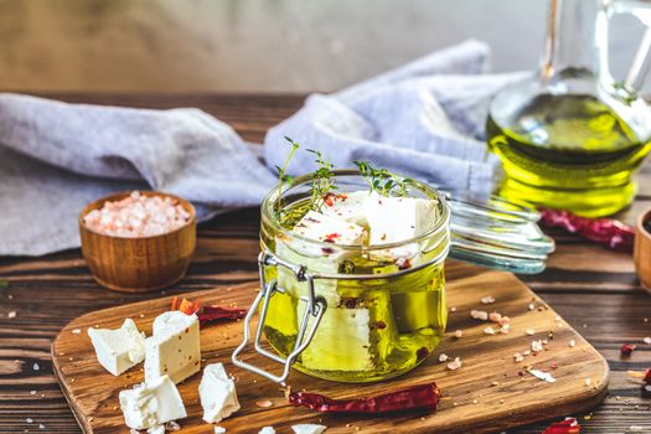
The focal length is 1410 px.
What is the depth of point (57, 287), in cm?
81.4
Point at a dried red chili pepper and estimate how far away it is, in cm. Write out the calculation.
Location: (372, 403)
Endpoints: (290, 403), (438, 398)
Span in pixels = √((438 - 290)² + (403 - 398)²) = 148 px
Actual span ≈ 7.2 cm
Depth = focal length · actual span / span in pixels = 1410 · 7.2 / 148 = 68.6 cm
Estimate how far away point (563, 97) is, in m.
0.877
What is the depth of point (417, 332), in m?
0.700
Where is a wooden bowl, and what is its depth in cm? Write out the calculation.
Location: (138, 252)
Endpoints: (83, 254), (194, 251)
Span in pixels = √((194 - 83)² + (254 - 251)²) = 111 px
Actual span ≈ 6.2 cm
Depth = focal length · actual span / span in pixels = 1410 · 6.2 / 111 = 78.8 cm
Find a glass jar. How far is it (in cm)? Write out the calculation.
Location: (350, 294)
Endpoints: (256, 301), (444, 289)
Span in pixels = √((444 - 256)² + (301 - 289)²) = 188 px
Actual span ≈ 9.2 cm
Depth = focal length · actual span / span in pixels = 1410 · 9.2 / 188 = 69.0 cm
